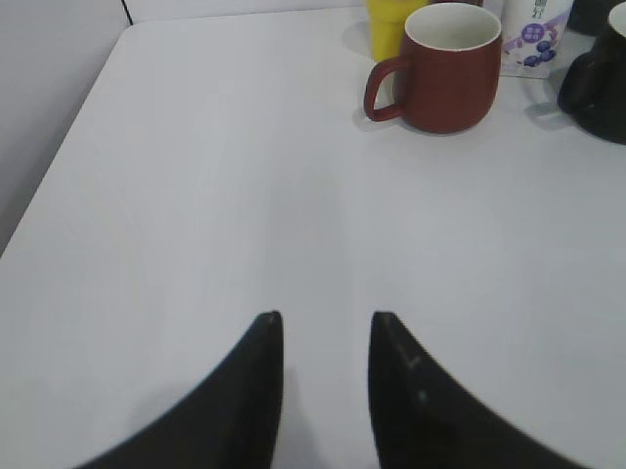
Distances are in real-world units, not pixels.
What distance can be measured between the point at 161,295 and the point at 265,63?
0.301 meters

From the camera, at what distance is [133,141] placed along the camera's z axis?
0.456 metres

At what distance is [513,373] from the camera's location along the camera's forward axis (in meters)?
0.283

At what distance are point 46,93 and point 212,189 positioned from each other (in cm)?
21.6

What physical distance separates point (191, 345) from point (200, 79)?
31.3cm

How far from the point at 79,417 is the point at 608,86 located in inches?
17.33

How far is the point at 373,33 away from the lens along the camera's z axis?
49.8 cm

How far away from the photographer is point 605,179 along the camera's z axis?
0.378m

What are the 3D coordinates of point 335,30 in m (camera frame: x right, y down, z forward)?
(0.027, -0.220, 0.565)

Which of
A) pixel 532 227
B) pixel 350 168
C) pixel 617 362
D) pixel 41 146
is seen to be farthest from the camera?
pixel 41 146

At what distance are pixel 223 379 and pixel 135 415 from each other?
0.773 ft

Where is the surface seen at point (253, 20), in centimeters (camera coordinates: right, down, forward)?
(-7.3, -24.5, 59.6)

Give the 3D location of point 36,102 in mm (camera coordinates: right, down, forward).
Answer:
(-265, -112, 466)

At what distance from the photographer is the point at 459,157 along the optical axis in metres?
0.407

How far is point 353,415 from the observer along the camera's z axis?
275 mm

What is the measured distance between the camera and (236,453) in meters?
0.064

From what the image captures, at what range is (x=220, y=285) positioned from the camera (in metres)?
0.340

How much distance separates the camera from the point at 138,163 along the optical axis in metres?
0.435

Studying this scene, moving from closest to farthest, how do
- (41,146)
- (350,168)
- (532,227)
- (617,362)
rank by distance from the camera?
(617,362)
(532,227)
(350,168)
(41,146)

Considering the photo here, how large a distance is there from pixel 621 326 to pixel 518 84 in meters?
0.260

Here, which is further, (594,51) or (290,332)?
(594,51)

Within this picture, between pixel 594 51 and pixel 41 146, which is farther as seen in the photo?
pixel 41 146

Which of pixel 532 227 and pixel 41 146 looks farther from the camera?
pixel 41 146
